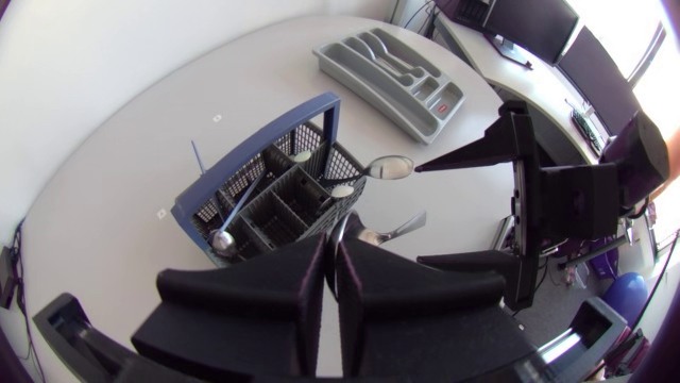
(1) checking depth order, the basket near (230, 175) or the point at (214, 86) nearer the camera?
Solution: The basket near (230, 175).
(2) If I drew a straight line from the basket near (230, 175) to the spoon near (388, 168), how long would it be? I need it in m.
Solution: 0.185 m.
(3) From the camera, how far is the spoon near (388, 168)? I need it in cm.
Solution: 29.0 cm.
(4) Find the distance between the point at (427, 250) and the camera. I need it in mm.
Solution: 399 mm.
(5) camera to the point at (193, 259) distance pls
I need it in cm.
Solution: 33.8 cm.
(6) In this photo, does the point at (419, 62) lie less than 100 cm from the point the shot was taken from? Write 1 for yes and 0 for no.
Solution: 1
